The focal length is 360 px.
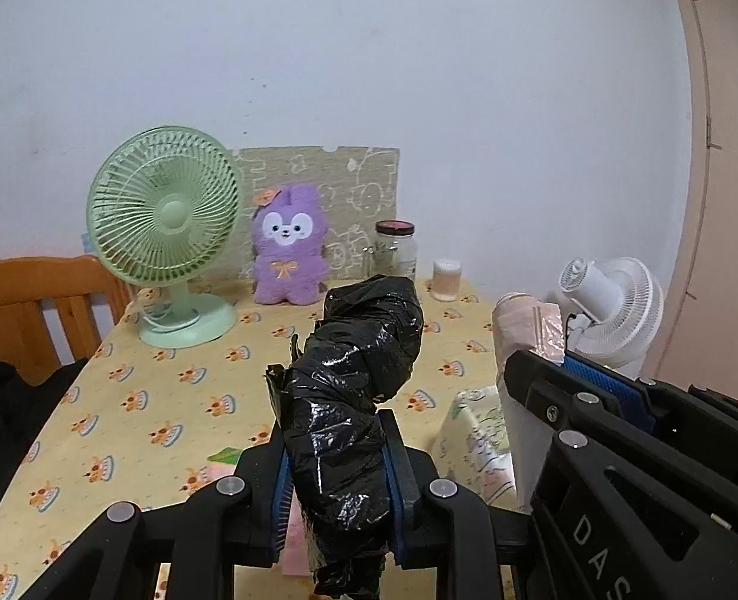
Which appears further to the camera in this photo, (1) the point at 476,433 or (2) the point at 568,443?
(1) the point at 476,433

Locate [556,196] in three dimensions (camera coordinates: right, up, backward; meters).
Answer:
(0.477, 0.264, -0.807)

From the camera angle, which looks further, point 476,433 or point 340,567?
point 476,433

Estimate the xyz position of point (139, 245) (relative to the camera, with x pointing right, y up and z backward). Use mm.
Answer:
(-283, 73, -385)

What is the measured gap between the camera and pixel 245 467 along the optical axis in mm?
82

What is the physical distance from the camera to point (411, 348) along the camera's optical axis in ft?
0.40

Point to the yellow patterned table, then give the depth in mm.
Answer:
(163, 406), 377 mm

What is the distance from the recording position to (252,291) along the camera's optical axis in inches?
27.33

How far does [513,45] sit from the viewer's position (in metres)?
0.64

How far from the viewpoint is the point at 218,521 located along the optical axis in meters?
0.06

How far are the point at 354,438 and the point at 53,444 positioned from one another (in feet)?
1.40

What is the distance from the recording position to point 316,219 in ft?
2.13

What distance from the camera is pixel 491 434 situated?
24.1 cm

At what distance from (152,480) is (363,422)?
30.9cm

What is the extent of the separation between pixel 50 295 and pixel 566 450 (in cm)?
93.7

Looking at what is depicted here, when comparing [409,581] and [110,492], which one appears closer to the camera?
[409,581]

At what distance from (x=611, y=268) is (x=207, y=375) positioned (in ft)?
3.06

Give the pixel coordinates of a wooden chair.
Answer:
(15, 318)

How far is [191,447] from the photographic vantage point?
327 mm
